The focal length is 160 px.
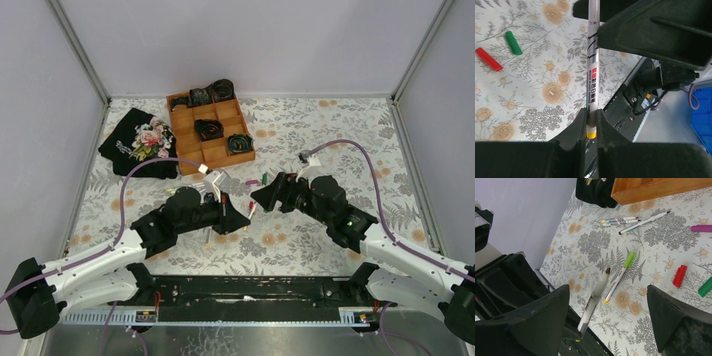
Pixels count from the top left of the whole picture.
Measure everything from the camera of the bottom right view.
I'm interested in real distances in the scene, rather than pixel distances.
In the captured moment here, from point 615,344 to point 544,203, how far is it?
611mm

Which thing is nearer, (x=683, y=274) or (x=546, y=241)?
(x=683, y=274)

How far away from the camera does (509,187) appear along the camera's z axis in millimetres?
614

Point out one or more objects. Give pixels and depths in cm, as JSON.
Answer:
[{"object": "red cap", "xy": [679, 275], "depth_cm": 27.6}, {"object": "magenta cap", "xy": [704, 228], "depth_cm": 26.6}, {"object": "lime-capped pen", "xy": [620, 277], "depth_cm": 38.0}]

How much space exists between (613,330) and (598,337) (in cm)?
5.0

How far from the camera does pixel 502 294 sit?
0.171 meters

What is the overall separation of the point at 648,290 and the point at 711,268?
0.187 metres

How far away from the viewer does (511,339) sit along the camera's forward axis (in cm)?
6.4

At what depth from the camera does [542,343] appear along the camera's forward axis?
0.092 m

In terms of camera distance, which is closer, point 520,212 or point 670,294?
point 670,294

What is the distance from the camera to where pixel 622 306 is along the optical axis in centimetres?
36.3

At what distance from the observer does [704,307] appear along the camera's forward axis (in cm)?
24.4

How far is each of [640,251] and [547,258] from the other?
0.457m

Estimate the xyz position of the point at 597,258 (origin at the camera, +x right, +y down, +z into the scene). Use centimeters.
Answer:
(1.2, -2.5, 47.0)

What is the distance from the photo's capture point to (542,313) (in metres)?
0.091

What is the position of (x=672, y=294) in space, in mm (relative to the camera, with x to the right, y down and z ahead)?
(148, 51, 287)

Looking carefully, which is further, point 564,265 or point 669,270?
point 564,265

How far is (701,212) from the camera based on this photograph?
0.284 m
